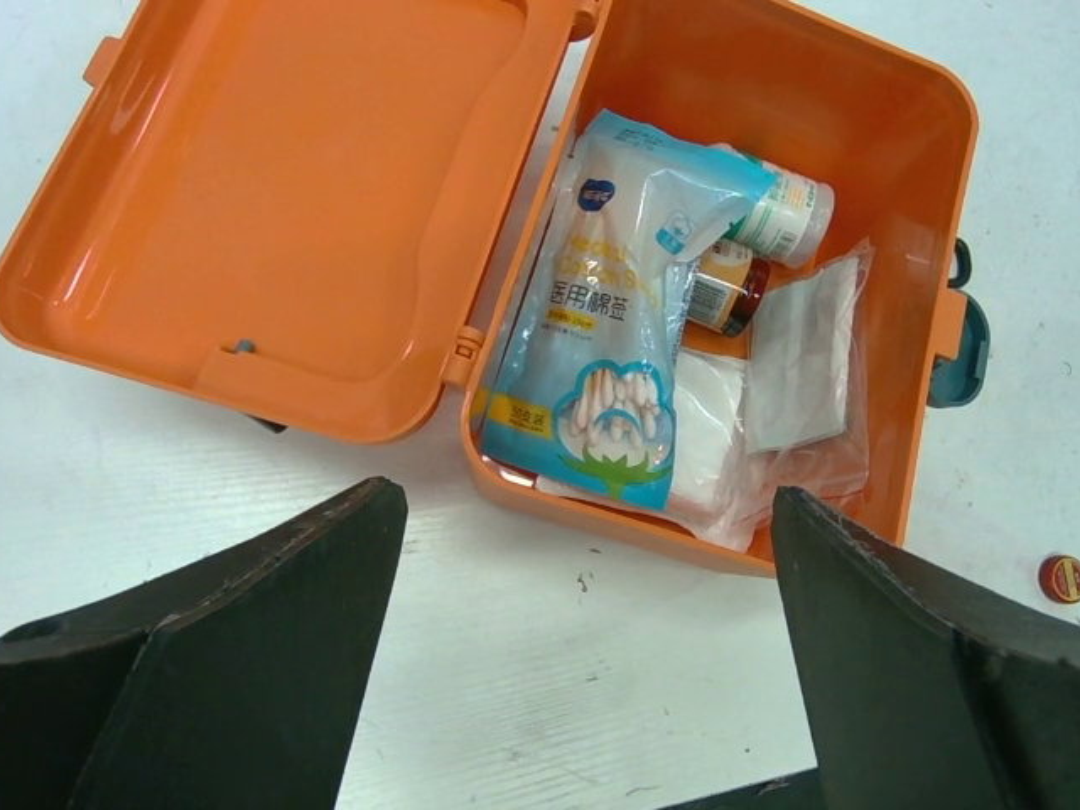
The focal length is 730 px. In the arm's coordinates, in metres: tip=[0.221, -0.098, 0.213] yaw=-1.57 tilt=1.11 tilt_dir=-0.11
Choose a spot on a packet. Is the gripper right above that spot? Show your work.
Packet: at (655, 193)
Going straight down, the gripper lands at: (505, 539)
Gap right in the image: about 0.052 m
Gap up in the image: about 0.144 m
Image right, in the arm's axes = (cos(yaw), sin(yaw)) = (cos(-1.57), sin(-1.57)) = (0.001, -1.000)
Image up, in the arm's axes = (-sin(yaw), cos(yaw)) = (1.000, 0.001)
Move = gap right * image right + gap up * image up = 0.052 * (0.001, -1.000) + 0.144 * (1.000, 0.001) = (0.144, -0.052) m
Target = tip + move = (0.221, -0.098) + (0.144, -0.052) = (0.365, -0.150) m
Distance to move = sqrt(0.144^2 + (-0.052)^2) = 0.153 m
Lined up (within 0.02 m)? 0.153 >= 0.02, so no
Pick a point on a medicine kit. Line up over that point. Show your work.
Medicine kit: at (242, 262)
Going straight down, the gripper lands at: (505, 539)
Gap right in the image: about -0.105 m
Gap up in the image: about 0.093 m
Image right, in the arm's axes = (cos(yaw), sin(yaw)) = (cos(-1.57), sin(-1.57)) = (0.001, -1.000)
Image up, in the arm's axes = (-sin(yaw), cos(yaw)) = (1.000, 0.001)
Move = gap right * image right + gap up * image up = -0.105 * (0.001, -1.000) + 0.093 * (1.000, 0.001) = (0.093, 0.105) m
Target = tip + move = (0.221, -0.098) + (0.093, 0.105) = (0.314, 0.007) m
Distance to move = sqrt(0.093^2 + 0.105^2) = 0.140 m
Lined up to begin with (within 0.02 m)? 0.140 >= 0.02, so no
